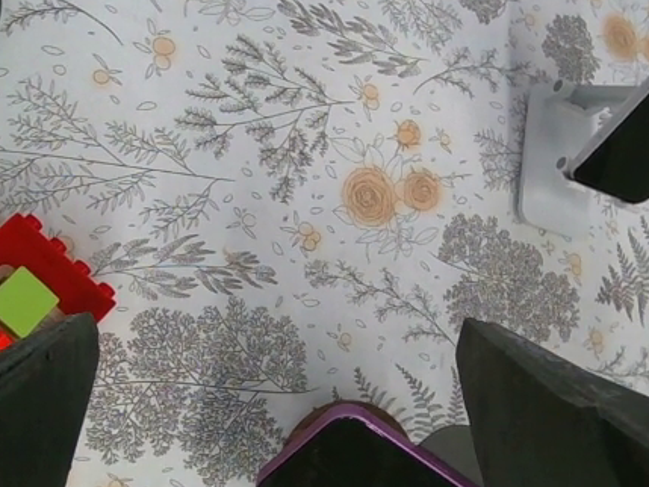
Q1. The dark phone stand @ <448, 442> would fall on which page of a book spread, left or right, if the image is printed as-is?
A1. right

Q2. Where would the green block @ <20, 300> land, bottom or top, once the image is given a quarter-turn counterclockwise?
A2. bottom

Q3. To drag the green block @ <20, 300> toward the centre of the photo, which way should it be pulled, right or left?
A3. right

